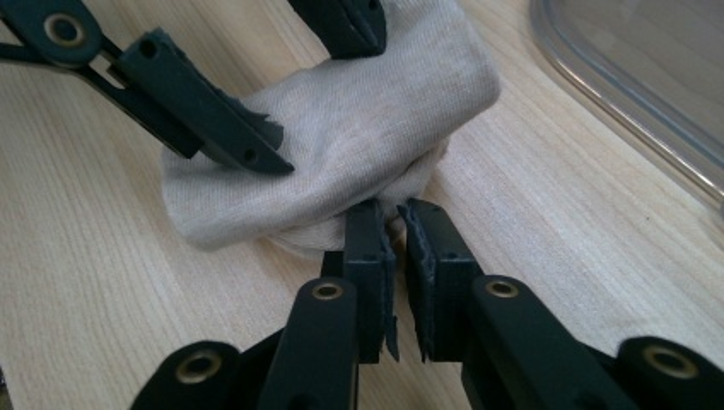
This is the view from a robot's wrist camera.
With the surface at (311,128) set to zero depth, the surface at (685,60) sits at 1.3 inches.
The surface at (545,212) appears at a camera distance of 4.5 inches.
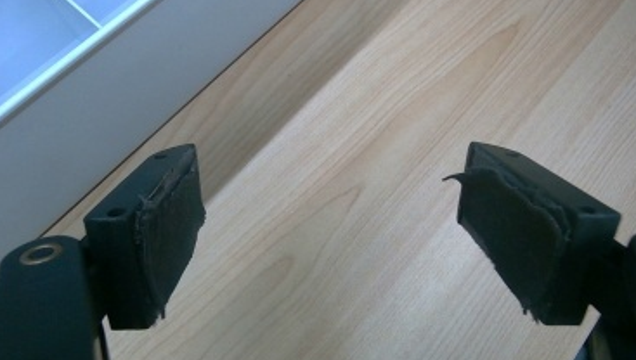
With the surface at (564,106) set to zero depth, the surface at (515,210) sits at -5.1 inches.
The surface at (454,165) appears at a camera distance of 7.8 inches.
